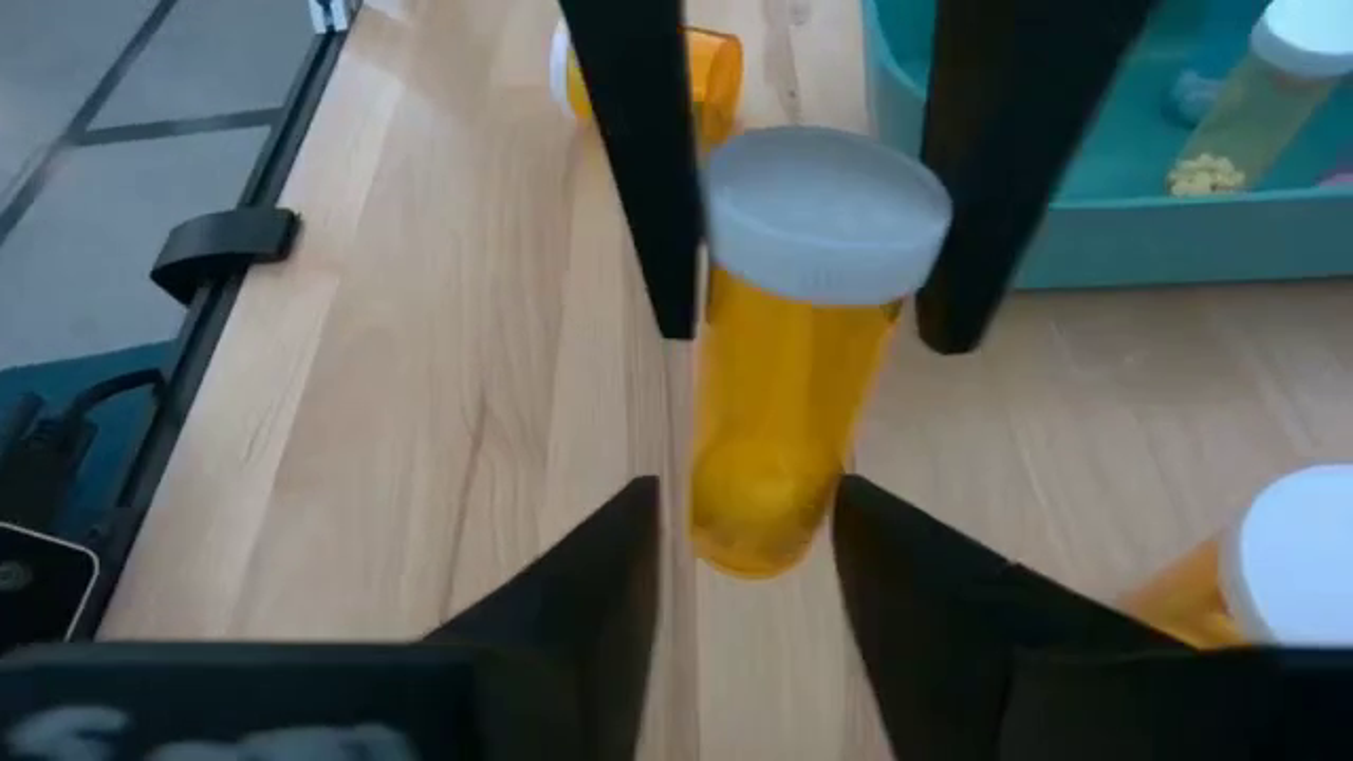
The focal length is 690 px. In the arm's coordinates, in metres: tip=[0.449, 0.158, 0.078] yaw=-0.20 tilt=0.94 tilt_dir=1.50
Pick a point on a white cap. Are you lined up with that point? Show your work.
White cap: pixel (829, 210)
Spot straight below the gripper: (745, 500)
Gap right in the image ≈ 0.013 m
Gap up in the image ≈ 0.006 m
Image right, in the arm's axes = (cos(yaw), sin(yaw)) = (cos(-0.20), sin(-0.20)) = (0.980, -0.199)
Image up, in the arm's axes = (-sin(yaw), cos(yaw)) = (0.199, 0.980)
Move = gap right * image right + gap up * image up = 0.013 * (0.980, -0.199) + 0.006 * (0.199, 0.980) = (0.014, 0.003) m
New position = tip + move = (0.449, 0.158) + (0.014, 0.003) = (0.463, 0.161) m
Length of the move = sqrt(0.014^2 + 0.003^2) = 0.014 m
Lined up (within 0.02 m)? 0.014 < 0.02, so yes
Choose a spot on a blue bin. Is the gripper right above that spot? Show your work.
Blue bin: pixel (1125, 235)
Spot straight below the gripper: (745, 500)
Gap right in the image ≈ 0.102 m
Gap up in the image ≈ 0.089 m
Image right, in the arm's axes = (cos(yaw), sin(yaw)) = (cos(-0.20), sin(-0.20)) = (0.980, -0.199)
Image up, in the arm's axes = (-sin(yaw), cos(yaw)) = (0.199, 0.980)
Move = gap right * image right + gap up * image up = 0.102 * (0.980, -0.199) + 0.089 * (0.199, 0.980) = (0.118, 0.067) m
New position = tip + move = (0.449, 0.158) + (0.118, 0.067) = (0.567, 0.225) m
Length of the move = sqrt(0.118^2 + 0.067^2) = 0.136 m
Lined up (within 0.02 m)? 0.136 >= 0.02, so no
